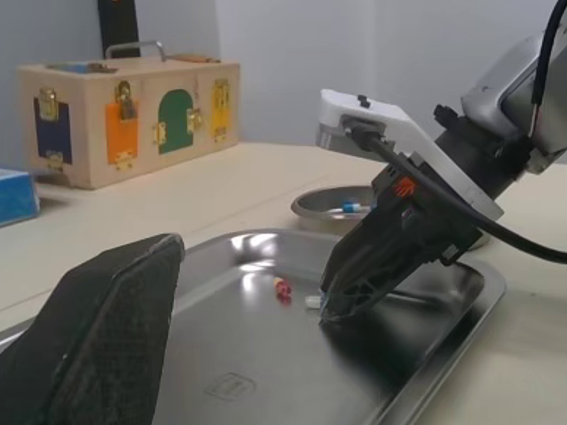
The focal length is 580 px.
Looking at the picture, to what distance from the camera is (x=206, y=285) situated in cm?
39.4

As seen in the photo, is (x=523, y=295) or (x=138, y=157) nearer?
(x=523, y=295)

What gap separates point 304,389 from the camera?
0.274 m

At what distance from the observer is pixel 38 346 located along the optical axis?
6.5 cm

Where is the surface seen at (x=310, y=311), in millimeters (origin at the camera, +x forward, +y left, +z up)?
(348, -17, -59)

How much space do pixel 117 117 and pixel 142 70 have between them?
2.85 inches

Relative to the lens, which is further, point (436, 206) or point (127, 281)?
point (436, 206)

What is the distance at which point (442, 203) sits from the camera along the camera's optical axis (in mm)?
283

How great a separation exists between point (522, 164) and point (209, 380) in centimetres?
20.1

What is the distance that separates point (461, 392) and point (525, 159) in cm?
13.3

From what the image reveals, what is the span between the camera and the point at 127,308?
0.253 feet

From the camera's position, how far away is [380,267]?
0.314m

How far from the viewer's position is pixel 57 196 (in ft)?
2.193

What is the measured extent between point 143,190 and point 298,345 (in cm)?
39.9

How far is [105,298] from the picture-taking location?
0.238ft

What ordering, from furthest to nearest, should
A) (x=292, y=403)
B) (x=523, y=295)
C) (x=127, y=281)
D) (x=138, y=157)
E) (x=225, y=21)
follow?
(x=225, y=21) > (x=138, y=157) > (x=523, y=295) > (x=292, y=403) > (x=127, y=281)

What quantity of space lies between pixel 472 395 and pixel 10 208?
47.8 centimetres

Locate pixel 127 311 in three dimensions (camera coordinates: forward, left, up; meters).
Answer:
(0.077, 0.020, -0.013)

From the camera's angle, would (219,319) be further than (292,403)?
Yes

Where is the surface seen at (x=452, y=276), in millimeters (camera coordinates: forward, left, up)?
(339, -101, -38)

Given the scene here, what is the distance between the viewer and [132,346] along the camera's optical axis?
7.8 centimetres

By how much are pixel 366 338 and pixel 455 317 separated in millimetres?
53

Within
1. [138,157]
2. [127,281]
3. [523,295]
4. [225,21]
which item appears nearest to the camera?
[127,281]
